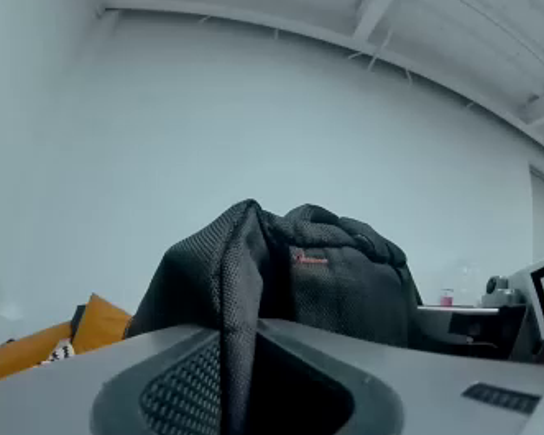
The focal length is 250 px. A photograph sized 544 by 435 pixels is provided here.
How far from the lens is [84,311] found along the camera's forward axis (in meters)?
1.013

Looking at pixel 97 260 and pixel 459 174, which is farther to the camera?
pixel 459 174

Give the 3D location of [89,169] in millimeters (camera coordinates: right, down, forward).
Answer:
(-1028, -260, 1163)

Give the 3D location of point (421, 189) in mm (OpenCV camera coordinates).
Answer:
(1009, -174, 1559)

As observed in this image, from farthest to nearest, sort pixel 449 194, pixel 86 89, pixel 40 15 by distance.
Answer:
pixel 449 194
pixel 86 89
pixel 40 15

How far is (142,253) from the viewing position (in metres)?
1.191

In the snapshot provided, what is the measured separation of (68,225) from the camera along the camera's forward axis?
1.112 meters

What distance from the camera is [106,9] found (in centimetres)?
117.2

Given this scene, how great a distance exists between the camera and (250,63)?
4.619 feet

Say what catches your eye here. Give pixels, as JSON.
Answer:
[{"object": "mesh shoulder strap", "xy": [239, 320]}]

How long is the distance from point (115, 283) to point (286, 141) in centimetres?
123.8

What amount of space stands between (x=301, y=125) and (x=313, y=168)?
27.3cm

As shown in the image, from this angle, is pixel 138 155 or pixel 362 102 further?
pixel 362 102

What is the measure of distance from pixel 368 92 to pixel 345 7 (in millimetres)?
587

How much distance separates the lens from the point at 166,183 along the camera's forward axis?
1.254 metres

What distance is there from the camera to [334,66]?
4.990ft

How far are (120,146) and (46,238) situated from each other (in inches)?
27.29

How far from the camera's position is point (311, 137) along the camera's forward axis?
143.7 centimetres
